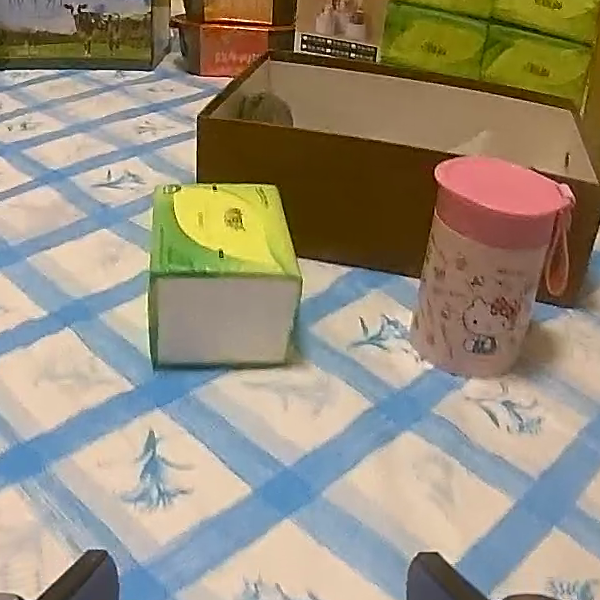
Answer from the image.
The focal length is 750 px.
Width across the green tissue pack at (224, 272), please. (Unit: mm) 97 mm
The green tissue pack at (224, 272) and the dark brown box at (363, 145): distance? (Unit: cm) 17.8 cm
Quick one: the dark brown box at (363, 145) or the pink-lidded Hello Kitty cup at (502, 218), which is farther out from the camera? the dark brown box
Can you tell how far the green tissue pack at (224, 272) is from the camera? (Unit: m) 0.474 m
